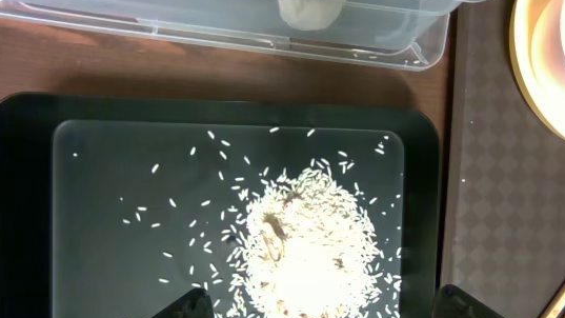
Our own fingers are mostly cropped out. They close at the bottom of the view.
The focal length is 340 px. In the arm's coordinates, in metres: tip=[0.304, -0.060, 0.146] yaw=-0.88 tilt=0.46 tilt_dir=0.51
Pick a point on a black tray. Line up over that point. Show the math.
Black tray: at (36, 140)
Where the gripper would land: (299, 230)
Error right in the image ~ -0.172 m
Error up in the image ~ 0.058 m
Image right, in the arm's axes = (cos(yaw), sin(yaw)) = (cos(-0.88), sin(-0.88)) = (0.637, -0.771)
Image up, in the arm's axes = (-sin(yaw), cos(yaw)) = (0.771, 0.637)
Move = error right * image right + error up * image up = -0.172 * (0.637, -0.771) + 0.058 * (0.771, 0.637) = (-0.065, 0.170) m
New position = tip + move = (0.304, -0.060) + (-0.065, 0.170) = (0.239, 0.110) m
Distance to move = sqrt((-0.065)**2 + 0.170**2) = 0.182 m
Lined up before moving (within 0.02 m)? 0.182 >= 0.02, so no
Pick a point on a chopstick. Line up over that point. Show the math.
Chopstick: at (555, 309)
Where the gripper would land: (299, 230)
Error right in the image ~ 0.196 m
Error up in the image ~ -0.060 m
Image right, in the arm's axes = (cos(yaw), sin(yaw)) = (cos(-0.88), sin(-0.88)) = (0.637, -0.771)
Image up, in the arm's axes = (-sin(yaw), cos(yaw)) = (0.771, 0.637)
Move = error right * image right + error up * image up = 0.196 * (0.637, -0.771) + (-0.060) * (0.771, 0.637) = (0.079, -0.189) m
New position = tip + move = (0.304, -0.060) + (0.079, -0.189) = (0.383, -0.249) m
Distance to move = sqrt(0.079**2 + (-0.189)**2) = 0.205 m
Lined up before moving (within 0.02 m)? 0.205 >= 0.02, so no
